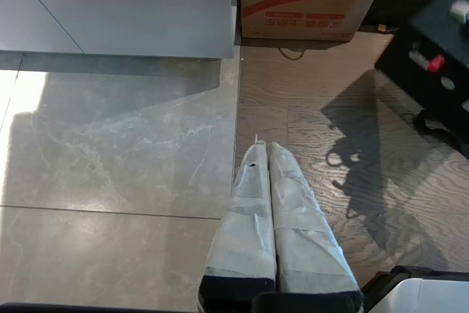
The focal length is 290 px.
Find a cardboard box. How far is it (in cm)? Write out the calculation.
Location: (296, 19)
Edge pixels: (242, 20), (362, 20)
Apparent size = 362 − 242 = 120 px
Actual size ≈ 30.1 cm
Depth = focal length × actual size / apparent size = 290 × 30.1 / 120 = 72.7 cm
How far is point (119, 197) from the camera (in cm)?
70.0
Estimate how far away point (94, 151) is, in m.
0.733
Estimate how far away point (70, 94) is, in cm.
77.9
